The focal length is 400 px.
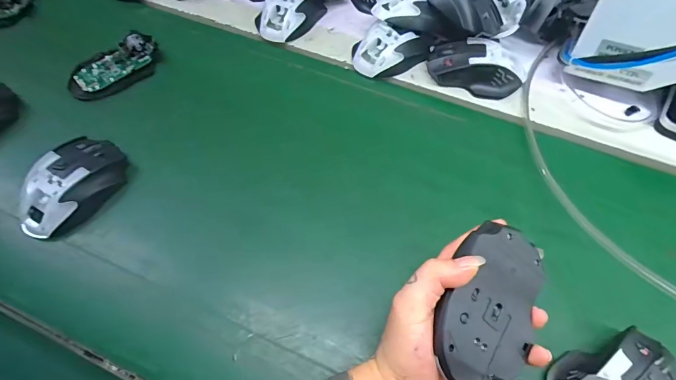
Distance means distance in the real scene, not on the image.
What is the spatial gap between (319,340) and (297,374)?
34 millimetres

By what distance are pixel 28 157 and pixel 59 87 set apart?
0.096 meters

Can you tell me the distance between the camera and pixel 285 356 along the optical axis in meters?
0.353

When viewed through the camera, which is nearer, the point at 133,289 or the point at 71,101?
the point at 133,289

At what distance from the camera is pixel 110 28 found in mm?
542

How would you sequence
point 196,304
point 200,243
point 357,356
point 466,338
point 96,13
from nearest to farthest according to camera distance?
point 466,338
point 357,356
point 196,304
point 200,243
point 96,13

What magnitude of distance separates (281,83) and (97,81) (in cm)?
22.8

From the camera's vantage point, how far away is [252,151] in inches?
18.57

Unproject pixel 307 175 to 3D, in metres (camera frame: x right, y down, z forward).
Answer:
(-0.034, -0.017, 0.455)

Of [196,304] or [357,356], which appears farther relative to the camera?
[196,304]

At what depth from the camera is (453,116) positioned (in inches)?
18.16

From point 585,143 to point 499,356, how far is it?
29.7cm

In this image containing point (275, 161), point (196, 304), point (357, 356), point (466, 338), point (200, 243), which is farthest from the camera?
point (275, 161)

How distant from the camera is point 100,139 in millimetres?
453

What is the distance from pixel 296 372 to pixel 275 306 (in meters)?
0.064

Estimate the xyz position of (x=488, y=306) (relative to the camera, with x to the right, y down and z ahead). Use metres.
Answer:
(0.102, 0.079, 0.272)

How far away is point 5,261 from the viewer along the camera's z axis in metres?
0.410

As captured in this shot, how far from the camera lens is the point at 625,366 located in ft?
1.020

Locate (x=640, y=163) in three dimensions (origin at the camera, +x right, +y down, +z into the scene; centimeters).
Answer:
(33.0, -2.9, 43.6)

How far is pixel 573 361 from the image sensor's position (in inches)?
13.21

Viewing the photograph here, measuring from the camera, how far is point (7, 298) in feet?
1.282

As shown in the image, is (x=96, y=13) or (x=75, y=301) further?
(x=96, y=13)

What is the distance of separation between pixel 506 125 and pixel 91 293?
459 millimetres
